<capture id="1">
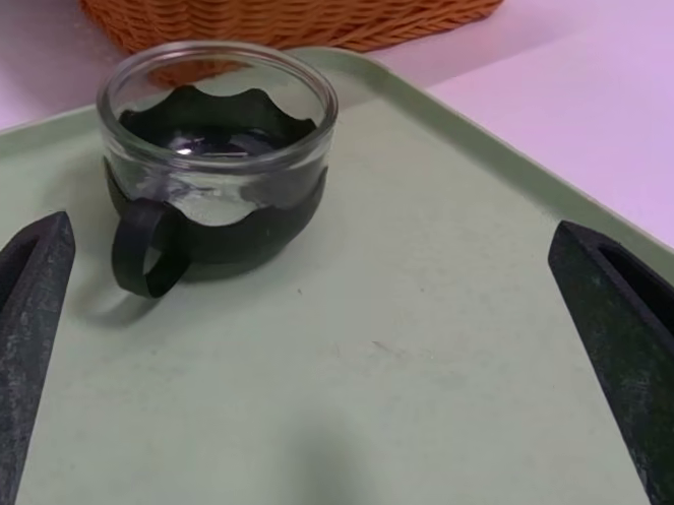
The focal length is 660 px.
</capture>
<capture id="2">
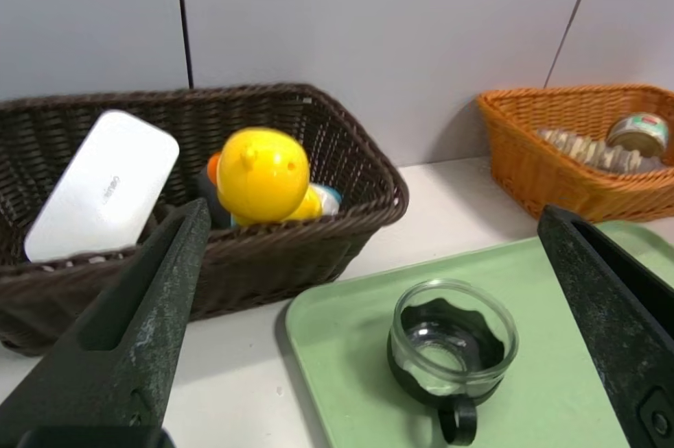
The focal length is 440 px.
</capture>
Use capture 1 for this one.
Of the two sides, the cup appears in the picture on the left.
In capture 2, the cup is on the right.
